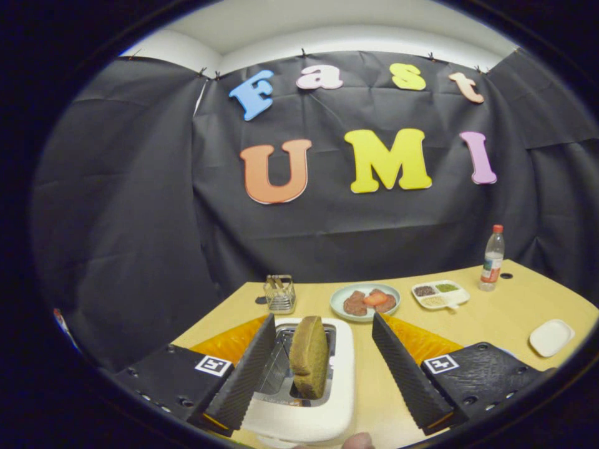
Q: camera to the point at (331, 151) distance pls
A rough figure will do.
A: ~79 cm
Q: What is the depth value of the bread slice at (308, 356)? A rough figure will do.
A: ~12 cm
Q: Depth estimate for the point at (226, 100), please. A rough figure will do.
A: ~84 cm
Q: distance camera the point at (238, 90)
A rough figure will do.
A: ~82 cm
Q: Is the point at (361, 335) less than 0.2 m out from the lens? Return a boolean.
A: False
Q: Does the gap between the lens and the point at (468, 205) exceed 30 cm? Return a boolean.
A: True
